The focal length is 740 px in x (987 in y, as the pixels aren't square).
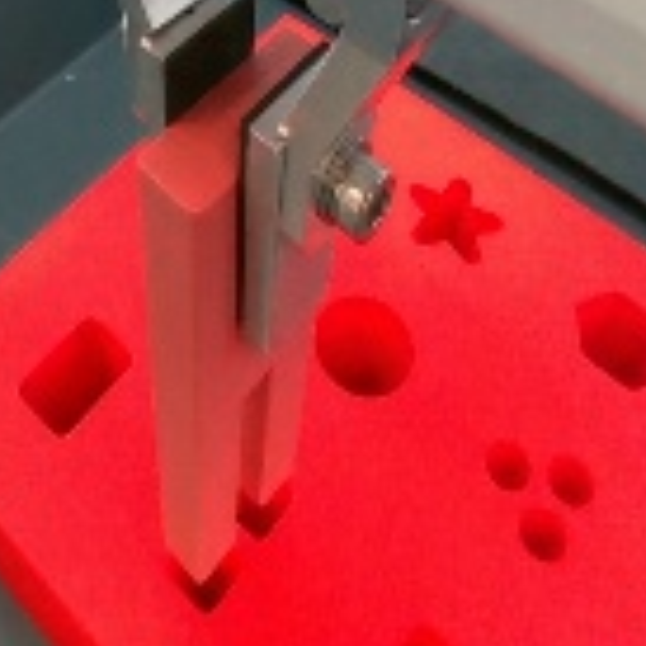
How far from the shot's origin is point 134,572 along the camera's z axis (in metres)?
0.209

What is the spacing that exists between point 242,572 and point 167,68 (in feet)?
0.418

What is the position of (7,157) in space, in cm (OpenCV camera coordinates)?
(-16.1, -6.4, 36.3)

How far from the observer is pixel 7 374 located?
237mm

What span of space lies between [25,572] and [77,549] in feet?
0.073

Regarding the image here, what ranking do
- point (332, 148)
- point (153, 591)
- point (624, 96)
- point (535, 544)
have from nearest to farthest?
point (624, 96) < point (332, 148) < point (153, 591) < point (535, 544)

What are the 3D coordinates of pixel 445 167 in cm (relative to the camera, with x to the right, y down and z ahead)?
(4.9, -4.7, 32.2)

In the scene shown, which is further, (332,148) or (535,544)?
(535,544)

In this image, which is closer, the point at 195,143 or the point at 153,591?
the point at 195,143

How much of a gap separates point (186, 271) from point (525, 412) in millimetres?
165

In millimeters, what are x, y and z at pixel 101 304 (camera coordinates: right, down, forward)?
(-80, -5, 258)

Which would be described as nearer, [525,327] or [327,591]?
[327,591]

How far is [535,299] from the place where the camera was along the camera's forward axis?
29.0cm

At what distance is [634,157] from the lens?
39.7 cm

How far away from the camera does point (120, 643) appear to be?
0.197 metres

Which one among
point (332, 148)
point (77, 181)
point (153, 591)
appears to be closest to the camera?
point (332, 148)

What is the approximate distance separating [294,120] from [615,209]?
31.8 centimetres

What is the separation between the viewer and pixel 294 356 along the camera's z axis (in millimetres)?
172

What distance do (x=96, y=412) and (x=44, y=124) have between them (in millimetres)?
190

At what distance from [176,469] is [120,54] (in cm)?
29.8

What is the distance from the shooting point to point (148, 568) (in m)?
0.210

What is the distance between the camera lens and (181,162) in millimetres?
125

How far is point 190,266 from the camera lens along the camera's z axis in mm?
127
